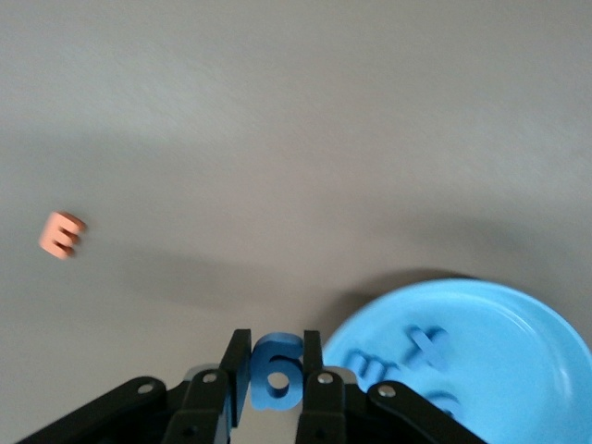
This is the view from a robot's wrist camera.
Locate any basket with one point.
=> no basket visible
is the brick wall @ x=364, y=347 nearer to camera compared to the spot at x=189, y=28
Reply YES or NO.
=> not in frame
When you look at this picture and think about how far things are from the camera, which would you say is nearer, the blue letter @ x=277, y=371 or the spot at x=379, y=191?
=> the blue letter @ x=277, y=371
